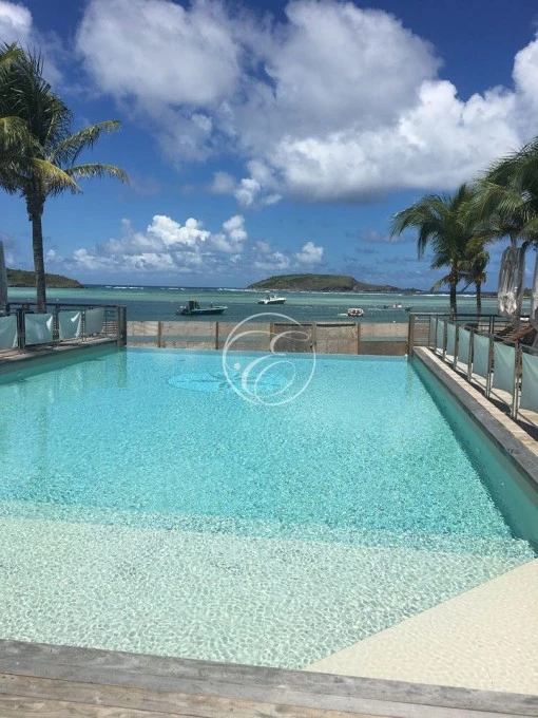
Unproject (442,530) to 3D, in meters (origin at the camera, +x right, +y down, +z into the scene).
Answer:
(1.38, 1.37, 4.77)

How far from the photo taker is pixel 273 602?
3.56 metres

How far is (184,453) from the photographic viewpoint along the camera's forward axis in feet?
22.9

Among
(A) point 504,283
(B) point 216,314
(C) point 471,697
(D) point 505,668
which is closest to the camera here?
(C) point 471,697

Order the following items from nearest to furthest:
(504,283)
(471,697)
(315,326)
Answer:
(471,697) < (504,283) < (315,326)

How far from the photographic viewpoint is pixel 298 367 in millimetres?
15117

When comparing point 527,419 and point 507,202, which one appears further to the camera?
point 507,202

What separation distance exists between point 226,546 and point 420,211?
57.4 feet

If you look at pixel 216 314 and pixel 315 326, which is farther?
pixel 216 314

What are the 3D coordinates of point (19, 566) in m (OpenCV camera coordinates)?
(-1.65, 1.37, 3.95)

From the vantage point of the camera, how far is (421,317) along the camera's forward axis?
59.3ft

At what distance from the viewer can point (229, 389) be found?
1176 cm

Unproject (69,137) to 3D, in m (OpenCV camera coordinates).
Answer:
(-5.79, -6.40, 17.33)

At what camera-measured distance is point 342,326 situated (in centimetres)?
1803

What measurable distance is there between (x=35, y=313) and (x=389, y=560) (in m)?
12.2

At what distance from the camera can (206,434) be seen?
7.95 meters

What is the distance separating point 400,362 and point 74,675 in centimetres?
1488

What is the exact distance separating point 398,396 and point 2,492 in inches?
298

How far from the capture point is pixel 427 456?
7074 millimetres

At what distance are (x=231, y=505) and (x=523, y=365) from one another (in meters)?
3.67

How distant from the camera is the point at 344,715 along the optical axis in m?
2.00

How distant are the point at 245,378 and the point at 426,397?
163 inches
